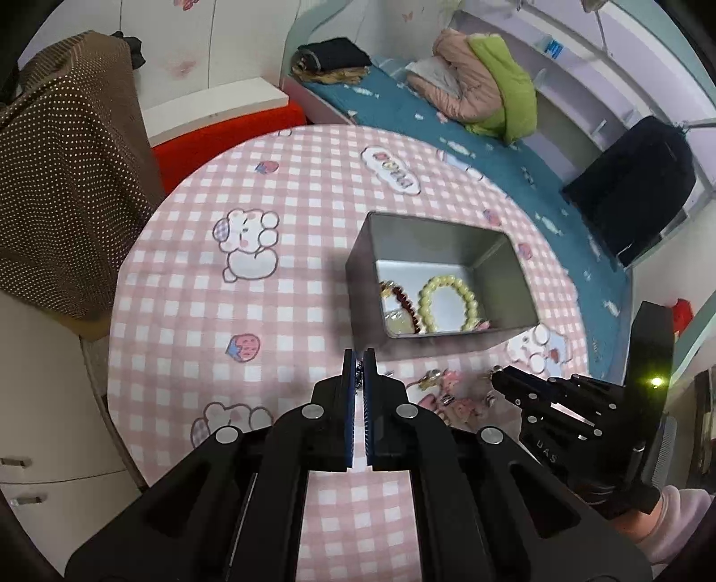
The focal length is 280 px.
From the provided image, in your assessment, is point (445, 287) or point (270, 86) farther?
point (270, 86)

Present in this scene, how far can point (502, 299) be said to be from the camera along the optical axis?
239mm

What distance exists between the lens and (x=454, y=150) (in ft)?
3.153

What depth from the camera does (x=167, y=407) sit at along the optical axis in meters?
0.151

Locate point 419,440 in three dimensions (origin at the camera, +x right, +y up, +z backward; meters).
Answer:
(0.017, -0.042, -0.066)

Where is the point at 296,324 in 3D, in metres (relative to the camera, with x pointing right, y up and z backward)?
(-0.049, -0.028, -0.210)

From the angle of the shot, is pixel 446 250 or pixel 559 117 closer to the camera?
pixel 446 250

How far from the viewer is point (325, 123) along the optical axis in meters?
1.003

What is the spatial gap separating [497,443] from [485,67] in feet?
4.850

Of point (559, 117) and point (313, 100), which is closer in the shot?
point (313, 100)

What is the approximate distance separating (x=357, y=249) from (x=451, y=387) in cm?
14.1

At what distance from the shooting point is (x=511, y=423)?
0.216 meters

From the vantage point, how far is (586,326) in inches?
28.28

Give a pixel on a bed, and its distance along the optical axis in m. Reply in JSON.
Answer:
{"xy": [492, 148], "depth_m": 1.107}

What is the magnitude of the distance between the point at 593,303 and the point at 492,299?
3.179 feet

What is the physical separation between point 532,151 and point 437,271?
1.680 m

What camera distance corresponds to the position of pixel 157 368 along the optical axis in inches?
6.32

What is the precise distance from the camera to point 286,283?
0.733 feet
